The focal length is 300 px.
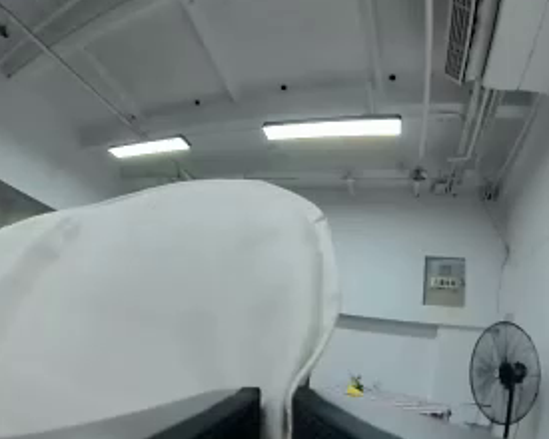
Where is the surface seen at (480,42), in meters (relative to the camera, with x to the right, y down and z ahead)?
(1.265, -1.117, 1.534)

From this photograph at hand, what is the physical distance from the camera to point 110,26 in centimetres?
233.9

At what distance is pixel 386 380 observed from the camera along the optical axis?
9.226 ft

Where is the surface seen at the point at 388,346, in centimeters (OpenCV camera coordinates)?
(122.7, 134.9, 295.3)

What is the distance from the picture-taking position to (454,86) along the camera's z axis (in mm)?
2362

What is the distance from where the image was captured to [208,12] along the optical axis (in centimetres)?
232.7

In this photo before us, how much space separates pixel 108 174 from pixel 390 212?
4360mm

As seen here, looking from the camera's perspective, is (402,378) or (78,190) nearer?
(402,378)

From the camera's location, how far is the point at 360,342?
3075 millimetres

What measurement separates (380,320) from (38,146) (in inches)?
195.68

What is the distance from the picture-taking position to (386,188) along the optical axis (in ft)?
11.818

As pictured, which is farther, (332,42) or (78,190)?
(78,190)

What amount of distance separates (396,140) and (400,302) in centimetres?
174.5

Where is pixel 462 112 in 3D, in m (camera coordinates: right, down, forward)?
(1.648, -0.965, 2.366)

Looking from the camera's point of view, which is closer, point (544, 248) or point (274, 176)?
point (544, 248)

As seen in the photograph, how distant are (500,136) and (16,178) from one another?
572.9cm

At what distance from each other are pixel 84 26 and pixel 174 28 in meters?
0.877

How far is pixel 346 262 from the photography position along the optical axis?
134.48 inches

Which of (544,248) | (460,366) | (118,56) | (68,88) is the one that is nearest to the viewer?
(544,248)

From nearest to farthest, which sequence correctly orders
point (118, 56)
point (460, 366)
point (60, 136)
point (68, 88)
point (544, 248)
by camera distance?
1. point (544, 248)
2. point (460, 366)
3. point (118, 56)
4. point (68, 88)
5. point (60, 136)

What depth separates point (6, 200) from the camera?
13.846 feet

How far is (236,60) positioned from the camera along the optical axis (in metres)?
2.743

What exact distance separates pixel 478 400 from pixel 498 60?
7.872 feet
